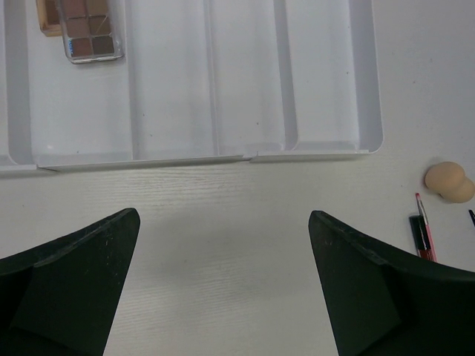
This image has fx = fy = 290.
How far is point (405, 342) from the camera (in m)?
0.070
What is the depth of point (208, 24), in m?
0.309
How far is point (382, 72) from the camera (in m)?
0.344
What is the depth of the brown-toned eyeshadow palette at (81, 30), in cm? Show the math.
Actual size ≈ 4.8 cm
Edge pixels: (63, 33), (113, 25)
Apparent size = √((113 − 63)² + (33 − 25)²) = 51 px
Depth = focal length × actual size ÷ apparent size = 290 × 4.8 ÷ 51 = 27.3 cm
